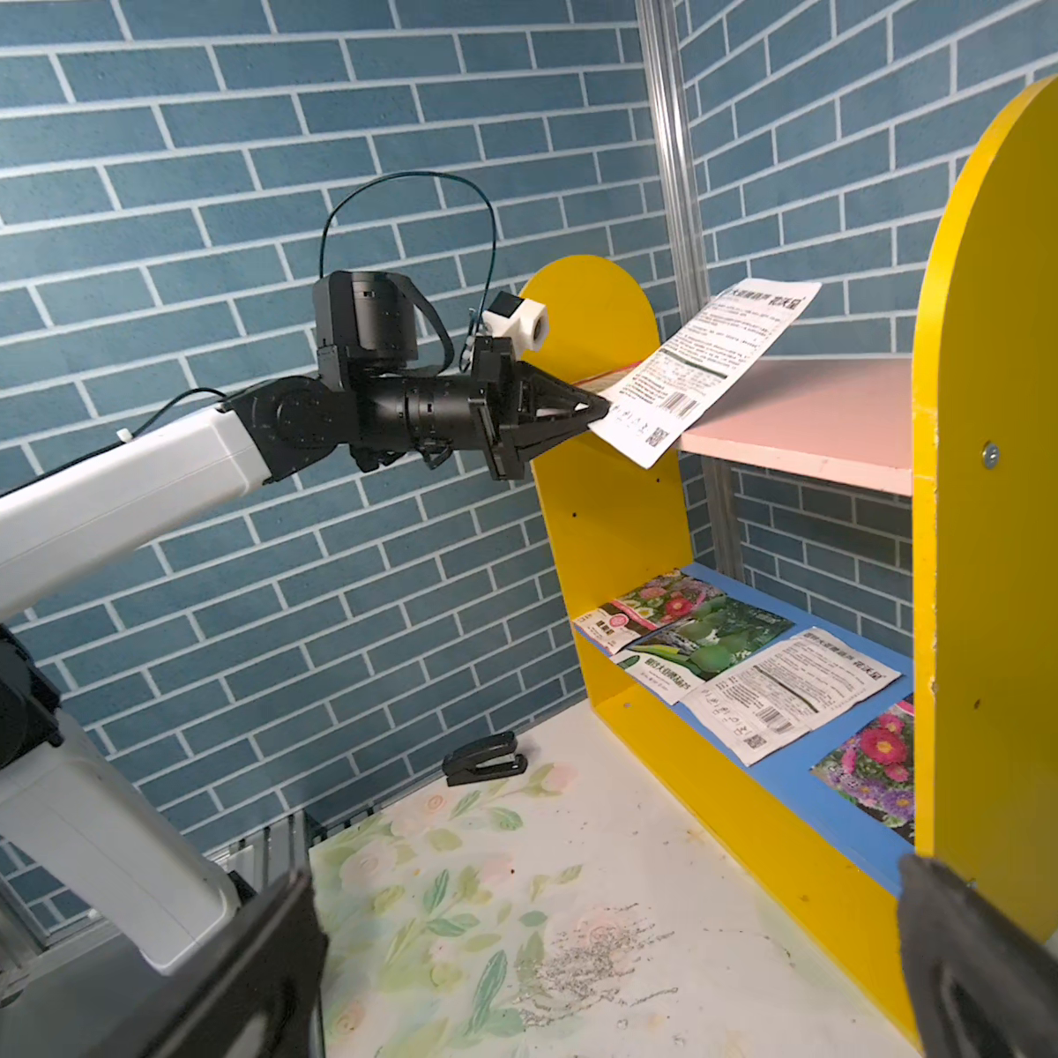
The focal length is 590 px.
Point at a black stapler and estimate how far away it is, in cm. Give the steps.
Position in the image: (470, 765)
Edge pixels: (444, 772), (515, 751)
Size in the image = √((515 − 444)² + (772 − 751)²) = 74 px
True size ≈ 9.5 cm
Distance = focal length × true size / size in the image = 590 × 9.5 / 74 = 75.7 cm
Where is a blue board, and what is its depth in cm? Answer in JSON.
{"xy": [852, 831], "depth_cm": 42.2}
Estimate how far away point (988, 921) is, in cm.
7.7
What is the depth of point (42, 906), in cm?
67.7
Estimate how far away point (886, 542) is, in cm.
74.4
